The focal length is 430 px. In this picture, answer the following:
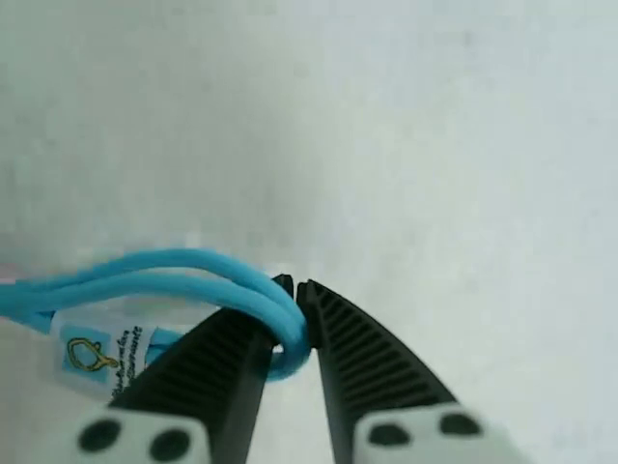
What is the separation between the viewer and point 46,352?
0.488ft

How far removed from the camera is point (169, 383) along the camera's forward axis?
0.295 feet

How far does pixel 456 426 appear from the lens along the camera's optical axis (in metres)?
0.08

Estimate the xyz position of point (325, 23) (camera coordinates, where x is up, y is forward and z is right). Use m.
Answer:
(0.065, 0.137, 0.002)

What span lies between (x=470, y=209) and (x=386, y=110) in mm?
46

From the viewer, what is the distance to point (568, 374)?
168 millimetres

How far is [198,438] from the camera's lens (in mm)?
75

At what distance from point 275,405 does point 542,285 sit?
0.356 feet

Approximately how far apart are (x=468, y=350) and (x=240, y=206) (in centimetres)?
10.0

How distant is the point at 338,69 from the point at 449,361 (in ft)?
0.37

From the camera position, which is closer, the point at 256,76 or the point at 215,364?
the point at 215,364

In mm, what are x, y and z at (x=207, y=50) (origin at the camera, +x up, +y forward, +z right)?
(56, 135, -34)

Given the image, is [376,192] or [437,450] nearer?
[437,450]

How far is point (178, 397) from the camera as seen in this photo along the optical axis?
86 millimetres

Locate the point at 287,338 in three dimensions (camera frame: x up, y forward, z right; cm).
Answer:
(-2.8, 11.6, -0.8)

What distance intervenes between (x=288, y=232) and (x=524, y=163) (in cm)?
8.4

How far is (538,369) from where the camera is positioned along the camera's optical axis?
16.6 centimetres

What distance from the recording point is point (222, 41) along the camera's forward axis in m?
0.14

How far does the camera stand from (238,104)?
0.457 feet
